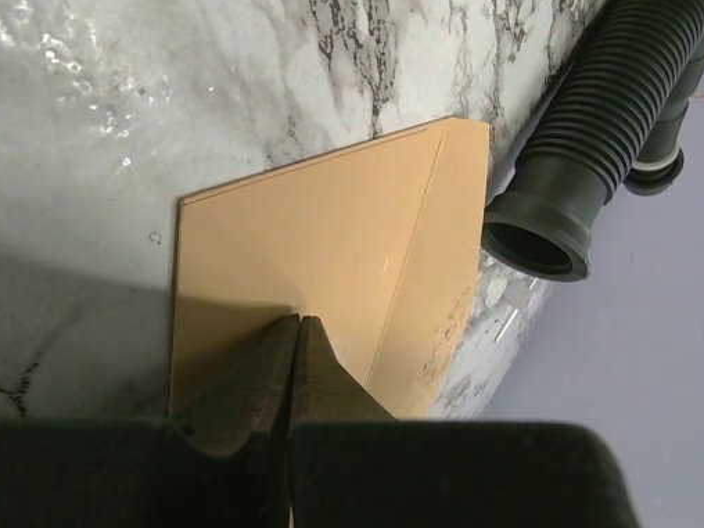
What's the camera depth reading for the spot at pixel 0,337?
Depth: 78 mm.
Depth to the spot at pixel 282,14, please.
94 mm from the camera.
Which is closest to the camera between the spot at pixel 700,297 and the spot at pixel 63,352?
The closer one is the spot at pixel 63,352.
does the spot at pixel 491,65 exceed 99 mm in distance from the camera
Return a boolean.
true
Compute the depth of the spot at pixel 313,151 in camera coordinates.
The spot at pixel 313,151 sits about 123 mm away.
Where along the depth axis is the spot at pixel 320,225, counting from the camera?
Estimated at 139 mm.
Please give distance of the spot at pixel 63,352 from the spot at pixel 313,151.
I'd say 66 mm.
